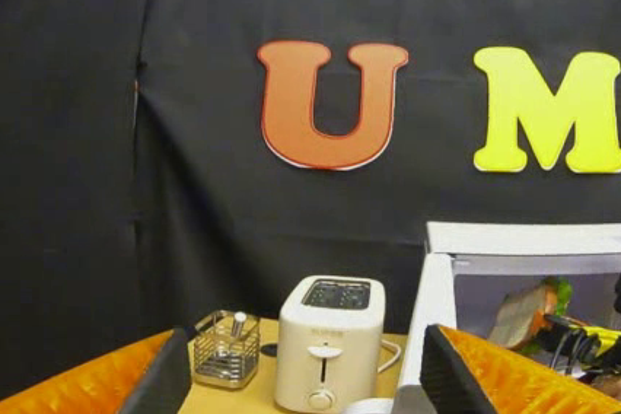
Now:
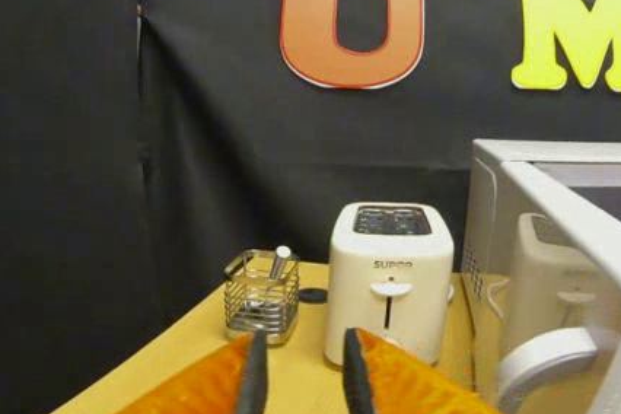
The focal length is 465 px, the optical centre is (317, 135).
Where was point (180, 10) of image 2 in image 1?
[173, 87]
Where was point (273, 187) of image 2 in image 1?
[250, 254]
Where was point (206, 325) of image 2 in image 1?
hidden
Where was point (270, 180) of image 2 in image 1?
[247, 247]
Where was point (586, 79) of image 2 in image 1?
[546, 161]
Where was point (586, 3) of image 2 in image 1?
[551, 87]
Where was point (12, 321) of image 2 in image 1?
[9, 357]
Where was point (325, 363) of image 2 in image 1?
[276, 407]
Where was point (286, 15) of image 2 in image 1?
[268, 98]
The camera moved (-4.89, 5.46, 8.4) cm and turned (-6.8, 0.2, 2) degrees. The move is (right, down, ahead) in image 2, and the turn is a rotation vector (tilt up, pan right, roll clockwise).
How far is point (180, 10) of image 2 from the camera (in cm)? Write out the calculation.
In image 1: (173, 87)
Lens distortion: too large to triangulate
Depth ≈ 82.8 cm
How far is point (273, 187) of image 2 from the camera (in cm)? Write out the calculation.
In image 1: (250, 254)
Lens distortion: too large to triangulate
Depth ≈ 82.3 cm
